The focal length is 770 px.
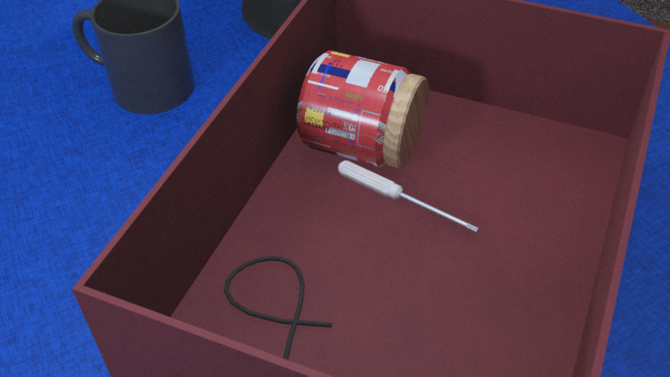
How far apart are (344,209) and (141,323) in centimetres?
24.5

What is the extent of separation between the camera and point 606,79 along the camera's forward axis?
2.227ft

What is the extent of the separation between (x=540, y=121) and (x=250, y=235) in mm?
297

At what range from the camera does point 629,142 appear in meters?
0.675

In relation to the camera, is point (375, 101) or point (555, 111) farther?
point (555, 111)

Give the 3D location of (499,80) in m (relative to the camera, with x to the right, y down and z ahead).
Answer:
(0.155, -0.101, 0.724)

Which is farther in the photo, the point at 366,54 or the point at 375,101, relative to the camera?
the point at 366,54

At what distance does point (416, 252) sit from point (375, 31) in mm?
236

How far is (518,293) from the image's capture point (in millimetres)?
594

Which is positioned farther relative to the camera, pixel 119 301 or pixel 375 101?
pixel 375 101

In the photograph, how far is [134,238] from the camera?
50.4 centimetres

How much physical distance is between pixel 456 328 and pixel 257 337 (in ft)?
0.485

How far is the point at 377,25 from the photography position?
0.736m

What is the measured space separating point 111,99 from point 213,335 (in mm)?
405

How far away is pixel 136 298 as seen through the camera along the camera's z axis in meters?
0.528

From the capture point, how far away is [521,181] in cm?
67.7

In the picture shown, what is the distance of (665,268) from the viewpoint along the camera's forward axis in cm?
61.2

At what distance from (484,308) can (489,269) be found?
3.8 centimetres

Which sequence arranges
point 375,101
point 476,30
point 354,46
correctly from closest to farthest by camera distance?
point 375,101 < point 476,30 < point 354,46

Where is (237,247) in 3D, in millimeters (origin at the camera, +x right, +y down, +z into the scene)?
(-80, 49, 631)

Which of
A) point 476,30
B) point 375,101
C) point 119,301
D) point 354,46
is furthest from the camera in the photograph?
point 354,46

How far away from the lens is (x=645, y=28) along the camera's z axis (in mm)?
632

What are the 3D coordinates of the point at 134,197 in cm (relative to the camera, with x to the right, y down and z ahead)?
(-17.6, 0.8, 67.6)
